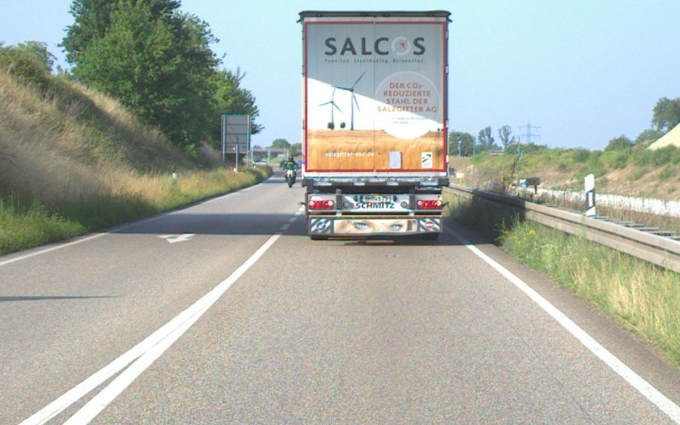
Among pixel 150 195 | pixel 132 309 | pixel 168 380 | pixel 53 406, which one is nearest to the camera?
pixel 53 406

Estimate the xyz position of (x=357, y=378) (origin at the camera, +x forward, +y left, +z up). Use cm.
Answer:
(1612, -13, -117)

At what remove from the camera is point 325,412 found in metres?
13.9

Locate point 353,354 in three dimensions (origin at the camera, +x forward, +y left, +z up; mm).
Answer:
(18092, -108, -1123)

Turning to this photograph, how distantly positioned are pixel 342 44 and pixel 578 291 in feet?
44.1

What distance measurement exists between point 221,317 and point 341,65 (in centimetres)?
1710

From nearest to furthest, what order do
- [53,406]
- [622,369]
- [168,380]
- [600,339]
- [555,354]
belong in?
[53,406] < [168,380] < [622,369] < [555,354] < [600,339]

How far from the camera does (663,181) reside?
26.1m

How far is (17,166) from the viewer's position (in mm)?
58850

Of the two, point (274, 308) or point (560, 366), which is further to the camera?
point (274, 308)

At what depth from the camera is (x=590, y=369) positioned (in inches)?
664

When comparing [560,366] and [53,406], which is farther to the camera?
[560,366]

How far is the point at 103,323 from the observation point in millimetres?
20983

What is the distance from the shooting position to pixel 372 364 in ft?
56.1

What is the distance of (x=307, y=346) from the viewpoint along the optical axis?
1880 centimetres

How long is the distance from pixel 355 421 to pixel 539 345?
18.7 ft

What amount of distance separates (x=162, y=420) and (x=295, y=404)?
1.19 metres

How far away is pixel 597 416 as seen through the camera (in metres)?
13.7

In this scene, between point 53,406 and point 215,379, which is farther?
point 215,379

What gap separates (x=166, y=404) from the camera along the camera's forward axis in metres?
14.2

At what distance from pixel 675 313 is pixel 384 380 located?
3760 mm

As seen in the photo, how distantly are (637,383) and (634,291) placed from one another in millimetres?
5968

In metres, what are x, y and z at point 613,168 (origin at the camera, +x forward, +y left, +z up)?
(30.11, -3.64, 0.59)
